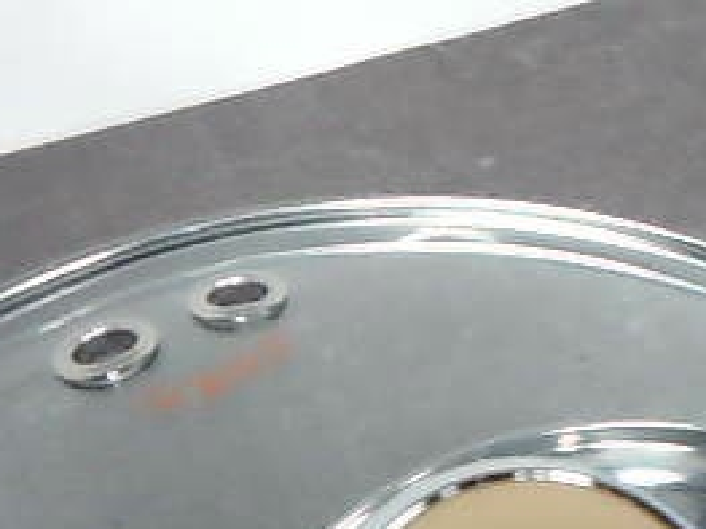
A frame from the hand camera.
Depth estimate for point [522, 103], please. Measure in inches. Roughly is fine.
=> Depth: 30 in.
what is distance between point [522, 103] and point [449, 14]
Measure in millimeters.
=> Just about 89 mm.
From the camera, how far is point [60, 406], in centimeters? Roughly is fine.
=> 18 cm, roughly.
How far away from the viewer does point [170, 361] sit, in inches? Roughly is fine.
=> Its depth is about 7 in.
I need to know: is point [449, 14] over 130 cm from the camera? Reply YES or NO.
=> NO.
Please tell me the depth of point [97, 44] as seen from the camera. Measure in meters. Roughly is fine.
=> Roughly 0.74 m.
